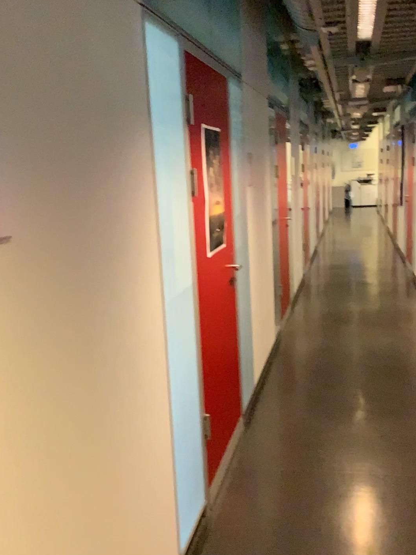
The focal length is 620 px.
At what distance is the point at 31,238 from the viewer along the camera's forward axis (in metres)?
1.38

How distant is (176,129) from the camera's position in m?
2.65

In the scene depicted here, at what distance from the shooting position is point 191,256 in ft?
9.29

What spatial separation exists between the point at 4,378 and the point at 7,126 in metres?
0.51

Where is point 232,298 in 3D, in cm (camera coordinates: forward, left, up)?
(354, -14, -12)

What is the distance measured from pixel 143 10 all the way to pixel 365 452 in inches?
100

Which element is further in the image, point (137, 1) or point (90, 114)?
point (137, 1)

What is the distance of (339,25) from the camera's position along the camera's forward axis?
318 cm

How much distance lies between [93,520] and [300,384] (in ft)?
10.0

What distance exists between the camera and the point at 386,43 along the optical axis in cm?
369

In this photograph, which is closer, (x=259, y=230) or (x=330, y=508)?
(x=330, y=508)

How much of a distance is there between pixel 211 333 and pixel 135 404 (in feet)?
4.21

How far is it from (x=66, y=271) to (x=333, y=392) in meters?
3.18

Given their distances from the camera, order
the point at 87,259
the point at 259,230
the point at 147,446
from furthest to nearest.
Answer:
1. the point at 259,230
2. the point at 147,446
3. the point at 87,259

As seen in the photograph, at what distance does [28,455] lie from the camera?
136cm

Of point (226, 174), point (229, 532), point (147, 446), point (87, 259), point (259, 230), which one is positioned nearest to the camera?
point (87, 259)

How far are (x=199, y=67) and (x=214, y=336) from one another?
4.65 feet

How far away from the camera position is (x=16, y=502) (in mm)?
1316

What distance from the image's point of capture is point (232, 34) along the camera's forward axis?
13.1 ft

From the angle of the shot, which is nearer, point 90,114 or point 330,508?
point 90,114

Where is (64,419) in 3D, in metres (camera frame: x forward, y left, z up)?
(1.52, 0.35, -0.35)

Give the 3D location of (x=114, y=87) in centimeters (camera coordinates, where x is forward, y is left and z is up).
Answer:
(187, 28, 56)

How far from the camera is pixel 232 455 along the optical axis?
3.50 m
